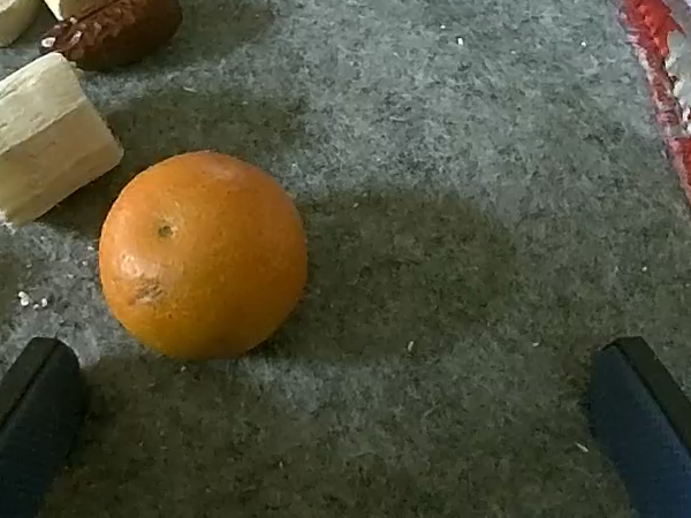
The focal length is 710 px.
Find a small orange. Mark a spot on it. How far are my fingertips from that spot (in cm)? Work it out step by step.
Where the fingertips would meet: pixel (332, 356), depth ≈ 12.9 cm
Small orange: pixel (200, 244), depth ≈ 10.1 cm
Ahead = object depth - fingertip depth = 10.1 - 12.9 = -2.8 cm
Right of the fingertips ≈ -1.9 cm
Down from the fingertips ≈ -2.4 cm
Straight-line distance = √(ahead² + right² + down²) = √((-2.8)² + (-1.9)² + (-2.4)²) = 4.1 cm
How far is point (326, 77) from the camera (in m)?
0.152
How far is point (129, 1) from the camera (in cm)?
15.1
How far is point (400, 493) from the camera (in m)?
0.103
